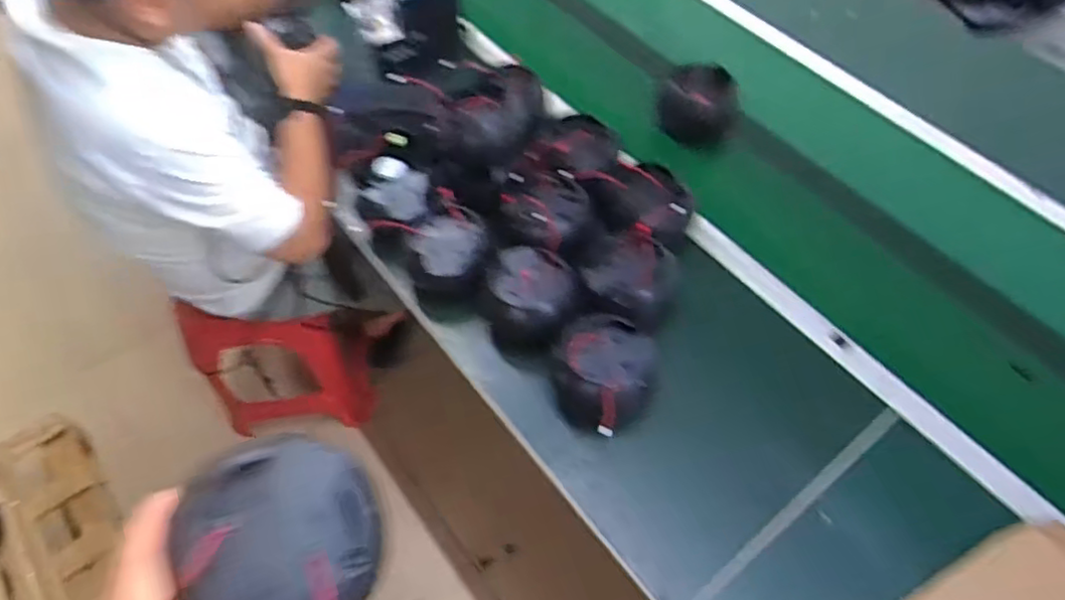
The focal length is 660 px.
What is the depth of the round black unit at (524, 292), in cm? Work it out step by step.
Endpoints: (528, 246), (528, 352)
Actual size ≈ 14.4 cm
Size in the image = 352 − 246 = 106 px
Distance from the camera = focal length × actual size / size in the image = 660 × 14.4 / 106 = 89.7 cm
